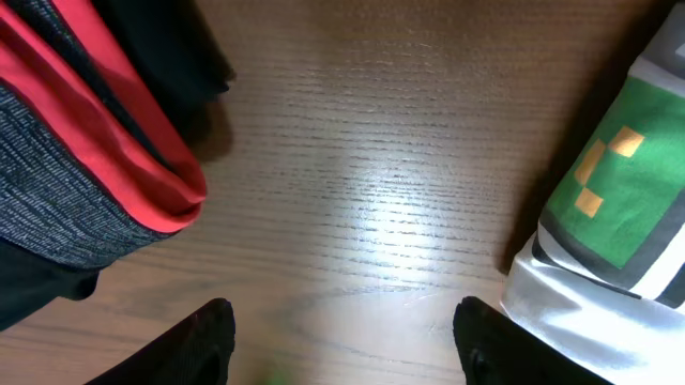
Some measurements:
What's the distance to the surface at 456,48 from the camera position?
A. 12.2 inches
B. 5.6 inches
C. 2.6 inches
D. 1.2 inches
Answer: B.
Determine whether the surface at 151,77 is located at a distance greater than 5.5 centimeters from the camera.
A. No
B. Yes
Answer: B.
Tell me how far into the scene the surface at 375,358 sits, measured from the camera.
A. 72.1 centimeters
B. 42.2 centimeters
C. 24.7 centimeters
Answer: C.
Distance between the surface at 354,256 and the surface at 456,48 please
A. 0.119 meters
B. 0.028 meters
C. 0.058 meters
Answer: A.
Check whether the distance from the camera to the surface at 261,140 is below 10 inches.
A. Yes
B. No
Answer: A.
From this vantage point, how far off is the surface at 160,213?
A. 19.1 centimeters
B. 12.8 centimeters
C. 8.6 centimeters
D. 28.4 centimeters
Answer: B.
